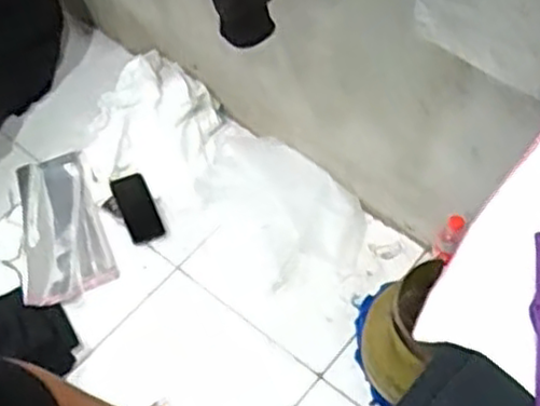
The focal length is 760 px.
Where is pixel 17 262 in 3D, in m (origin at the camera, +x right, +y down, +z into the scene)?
(-0.524, 0.126, 1.624)

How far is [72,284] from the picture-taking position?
1.58 metres

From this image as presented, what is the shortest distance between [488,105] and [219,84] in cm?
74.7

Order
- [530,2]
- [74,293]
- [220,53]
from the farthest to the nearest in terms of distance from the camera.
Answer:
[220,53] → [74,293] → [530,2]

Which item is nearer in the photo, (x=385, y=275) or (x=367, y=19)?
(x=367, y=19)

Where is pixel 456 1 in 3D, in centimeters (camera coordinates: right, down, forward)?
(27.0, -29.1, 109.6)

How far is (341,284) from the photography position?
1.56 meters

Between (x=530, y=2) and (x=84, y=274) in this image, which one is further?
(x=84, y=274)

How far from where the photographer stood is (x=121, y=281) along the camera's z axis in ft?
5.24

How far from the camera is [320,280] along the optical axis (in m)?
1.56

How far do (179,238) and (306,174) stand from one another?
0.31 m

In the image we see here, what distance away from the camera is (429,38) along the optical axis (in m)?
1.15

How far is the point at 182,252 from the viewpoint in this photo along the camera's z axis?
1.63m

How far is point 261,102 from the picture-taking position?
1.70 m

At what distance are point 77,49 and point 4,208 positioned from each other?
473 mm

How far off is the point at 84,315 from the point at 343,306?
0.53 metres

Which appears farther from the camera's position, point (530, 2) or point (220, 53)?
point (220, 53)

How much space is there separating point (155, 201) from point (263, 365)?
0.42 meters

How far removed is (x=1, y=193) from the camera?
66.54 inches

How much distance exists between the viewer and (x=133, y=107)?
5.743 ft

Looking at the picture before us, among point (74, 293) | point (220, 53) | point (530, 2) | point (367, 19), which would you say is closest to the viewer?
point (530, 2)

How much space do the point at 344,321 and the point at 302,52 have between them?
21.45 inches

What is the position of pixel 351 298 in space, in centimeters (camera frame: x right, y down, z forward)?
(16.9, 19.7, 155.0)
